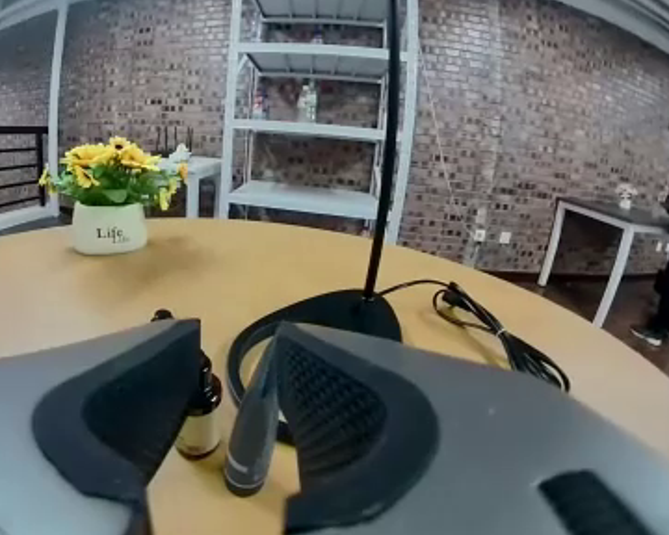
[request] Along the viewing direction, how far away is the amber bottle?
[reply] 145 mm.
